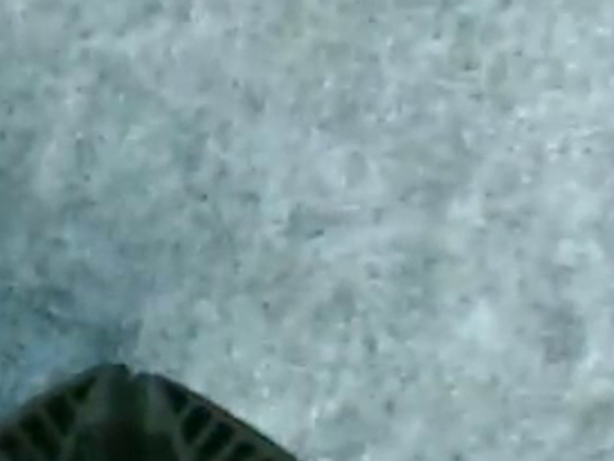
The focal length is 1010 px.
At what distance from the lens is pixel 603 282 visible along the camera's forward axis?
142mm

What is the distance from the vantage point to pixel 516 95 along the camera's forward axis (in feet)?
0.471

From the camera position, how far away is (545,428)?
5.48 inches

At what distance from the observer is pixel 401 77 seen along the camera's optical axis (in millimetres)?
142

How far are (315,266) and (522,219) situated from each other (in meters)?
0.029

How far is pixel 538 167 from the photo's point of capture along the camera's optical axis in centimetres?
14.3

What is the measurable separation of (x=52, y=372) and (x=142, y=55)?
0.149 feet

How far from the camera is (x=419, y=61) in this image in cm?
14.3

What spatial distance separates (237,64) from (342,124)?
1.7 centimetres

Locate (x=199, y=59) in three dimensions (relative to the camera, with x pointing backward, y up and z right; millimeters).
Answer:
(-140, 24, -15)

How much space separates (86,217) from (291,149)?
0.097 feet

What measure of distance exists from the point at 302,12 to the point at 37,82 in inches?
1.51

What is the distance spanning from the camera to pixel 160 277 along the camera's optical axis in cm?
13.6

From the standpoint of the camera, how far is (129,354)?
5.30 inches

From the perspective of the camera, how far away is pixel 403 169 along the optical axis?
0.141m

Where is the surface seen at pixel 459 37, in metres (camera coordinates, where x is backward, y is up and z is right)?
(-0.144, 0.027, 0.021)

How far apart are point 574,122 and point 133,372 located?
0.227 feet

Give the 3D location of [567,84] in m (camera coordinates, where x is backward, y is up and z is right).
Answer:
(-0.144, 0.020, 0.036)
